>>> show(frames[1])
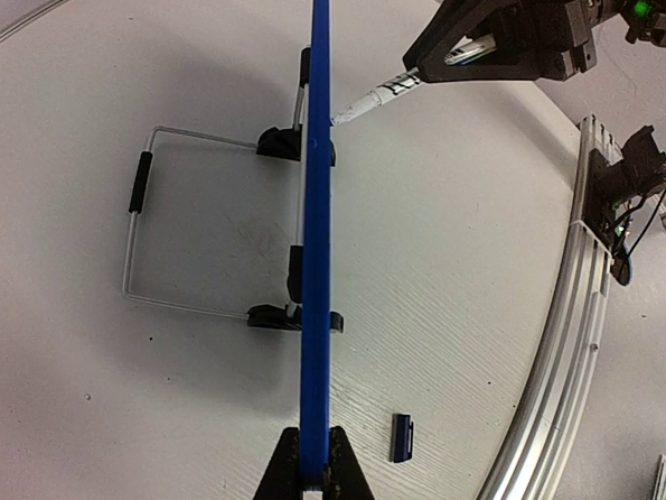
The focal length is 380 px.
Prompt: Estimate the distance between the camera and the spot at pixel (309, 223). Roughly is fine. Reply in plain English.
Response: The spot at pixel (309, 223) lies at roughly 85 mm from the camera.

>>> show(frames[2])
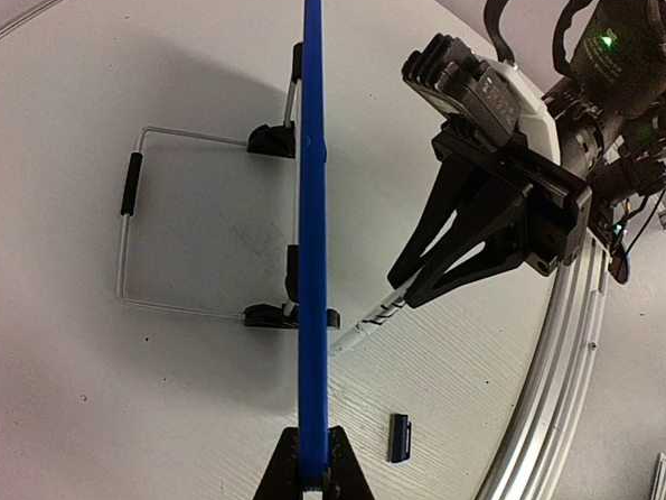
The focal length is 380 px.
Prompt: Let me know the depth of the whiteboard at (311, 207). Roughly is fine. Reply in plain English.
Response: The depth of the whiteboard at (311, 207) is 83 mm.

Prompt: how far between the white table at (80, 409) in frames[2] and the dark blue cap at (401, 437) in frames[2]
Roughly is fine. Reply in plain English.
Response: Going straight from the white table at (80, 409) in frames[2] to the dark blue cap at (401, 437) in frames[2] covers 251 mm.

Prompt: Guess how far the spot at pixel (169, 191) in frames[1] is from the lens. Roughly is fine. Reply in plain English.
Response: The distance from the camera to the spot at pixel (169, 191) in frames[1] is 299 mm.

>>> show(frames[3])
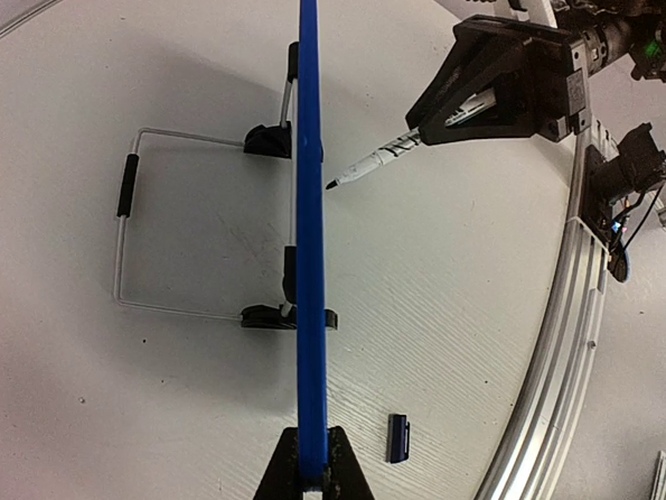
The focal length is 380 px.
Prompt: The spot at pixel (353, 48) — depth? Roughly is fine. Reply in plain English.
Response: Seen from the camera, the spot at pixel (353, 48) lies at a depth of 440 mm.

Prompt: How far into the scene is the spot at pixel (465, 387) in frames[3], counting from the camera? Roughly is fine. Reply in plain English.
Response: The distance from the camera to the spot at pixel (465, 387) in frames[3] is 331 mm.

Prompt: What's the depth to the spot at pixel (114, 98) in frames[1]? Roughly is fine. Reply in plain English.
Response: From where the picture was taken, the spot at pixel (114, 98) in frames[1] is about 309 mm away.

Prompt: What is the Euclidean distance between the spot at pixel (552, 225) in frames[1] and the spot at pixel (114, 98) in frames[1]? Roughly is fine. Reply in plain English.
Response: The distance from the spot at pixel (552, 225) in frames[1] to the spot at pixel (114, 98) in frames[1] is 547 mm.

